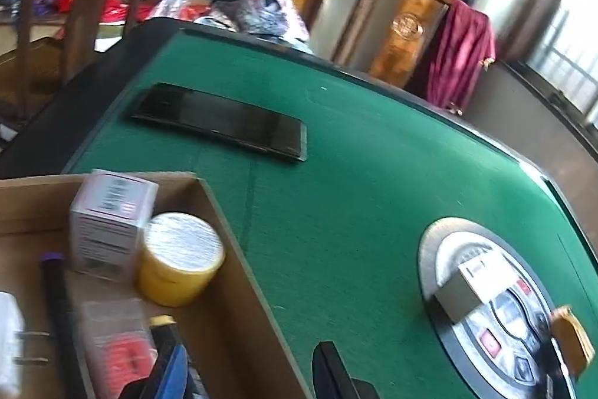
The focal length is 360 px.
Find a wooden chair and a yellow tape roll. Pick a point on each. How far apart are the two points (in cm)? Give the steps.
Wooden chair: pixel (65, 31), depth ≈ 62.8 cm
Yellow tape roll: pixel (178, 263), depth ≈ 17.1 cm
Difference in the image plane ≈ 63.1 cm
Depth difference = 62.8 - 17.1 = 45.7 cm
Total distance = √(difference in the image plane² + depth difference²) = √(63.1² + 45.7²) = 77.9 cm
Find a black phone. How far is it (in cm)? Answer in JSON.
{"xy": [221, 124], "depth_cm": 31.4}
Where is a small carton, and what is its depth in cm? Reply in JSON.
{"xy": [110, 221], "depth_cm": 15.7}
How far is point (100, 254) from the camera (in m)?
0.17
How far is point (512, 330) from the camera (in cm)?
26.4
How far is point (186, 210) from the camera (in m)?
0.22
